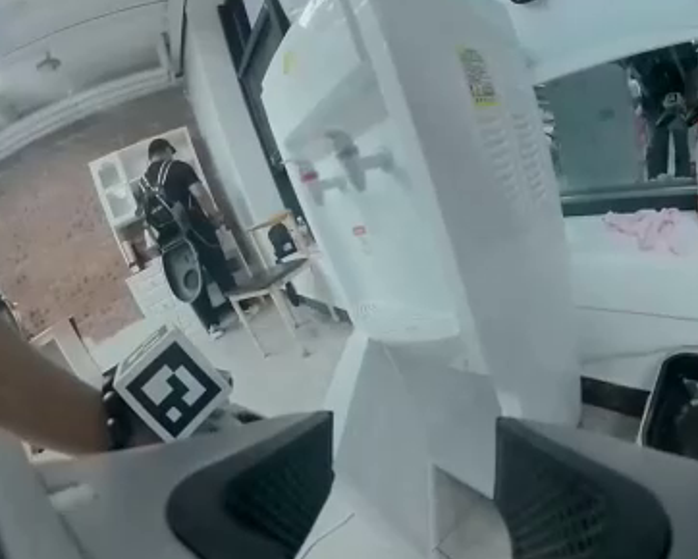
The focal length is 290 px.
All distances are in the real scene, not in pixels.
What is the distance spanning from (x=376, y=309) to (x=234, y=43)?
2.77 meters

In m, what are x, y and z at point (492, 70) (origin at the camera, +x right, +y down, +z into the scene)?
(0.159, -0.253, 0.278)

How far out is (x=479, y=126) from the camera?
0.877 ft

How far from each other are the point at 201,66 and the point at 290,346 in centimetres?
230.5

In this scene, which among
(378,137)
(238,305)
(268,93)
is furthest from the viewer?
(238,305)

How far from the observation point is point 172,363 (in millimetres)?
210

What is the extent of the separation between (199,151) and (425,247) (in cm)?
334.5

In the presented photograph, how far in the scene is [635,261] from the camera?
1.200ft

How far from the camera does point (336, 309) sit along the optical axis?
66.23 inches

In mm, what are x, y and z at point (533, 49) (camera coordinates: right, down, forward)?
(465, -641, 574)

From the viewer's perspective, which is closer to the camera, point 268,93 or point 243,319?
point 268,93

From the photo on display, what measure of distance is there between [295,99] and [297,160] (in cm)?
8.0

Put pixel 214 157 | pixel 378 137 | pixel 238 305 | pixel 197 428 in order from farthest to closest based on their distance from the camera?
pixel 214 157 → pixel 238 305 → pixel 378 137 → pixel 197 428

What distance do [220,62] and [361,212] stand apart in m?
2.60

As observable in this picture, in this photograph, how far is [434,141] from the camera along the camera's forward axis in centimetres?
23.9

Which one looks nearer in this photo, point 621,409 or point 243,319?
point 621,409

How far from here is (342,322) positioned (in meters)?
1.66

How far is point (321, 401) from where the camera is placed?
42.60 inches

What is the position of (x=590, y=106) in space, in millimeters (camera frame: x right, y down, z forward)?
(639, -492, 566)

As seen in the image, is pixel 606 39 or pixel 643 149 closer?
pixel 606 39

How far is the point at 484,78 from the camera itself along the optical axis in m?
0.27

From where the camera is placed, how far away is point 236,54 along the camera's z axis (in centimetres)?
210.3

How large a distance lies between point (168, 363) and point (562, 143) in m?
1.03
